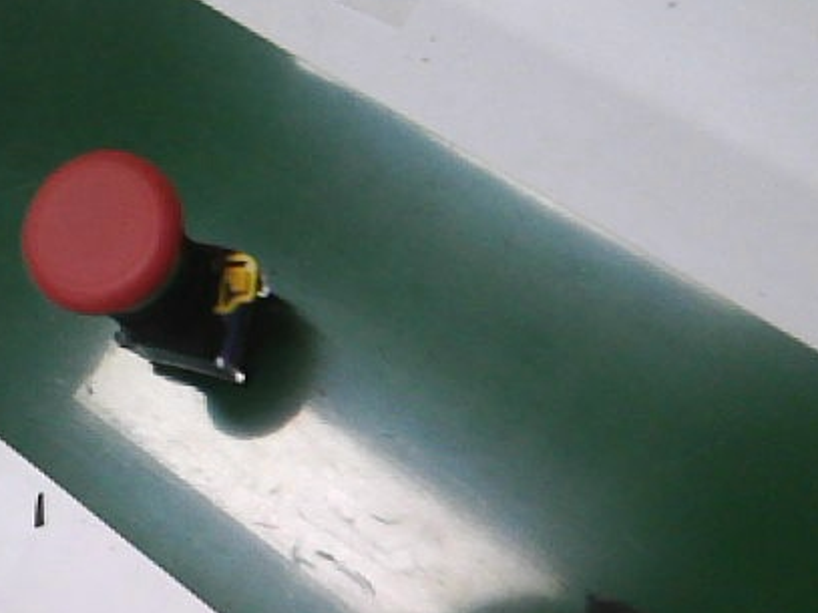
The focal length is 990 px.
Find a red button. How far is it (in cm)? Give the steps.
Pixel: (105, 218)
Opposite edges: (102, 151), (102, 312)
Apparent size = 312 - 151 = 161 px
True size ≈ 3.7 cm
Depth = focal length * true size / apparent size = 990 * 3.7 / 161 = 22.8 cm
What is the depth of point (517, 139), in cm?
35.6
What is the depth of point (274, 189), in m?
0.295
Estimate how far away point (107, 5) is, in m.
0.320
